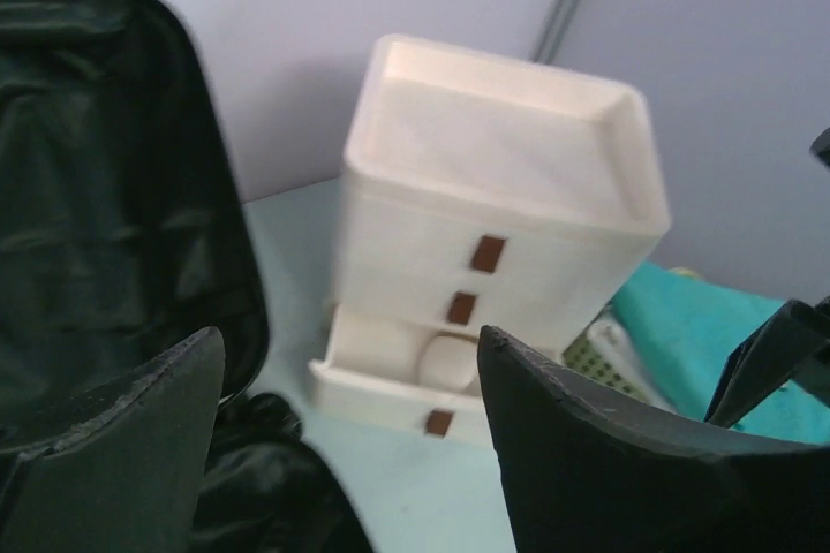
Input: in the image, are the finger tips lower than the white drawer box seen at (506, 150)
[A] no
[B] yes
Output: B
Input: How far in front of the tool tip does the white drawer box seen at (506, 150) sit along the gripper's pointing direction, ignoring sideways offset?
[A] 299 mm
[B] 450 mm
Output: A
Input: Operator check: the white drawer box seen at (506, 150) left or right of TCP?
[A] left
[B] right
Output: B
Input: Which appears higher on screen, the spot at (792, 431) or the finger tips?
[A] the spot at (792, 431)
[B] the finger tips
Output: B
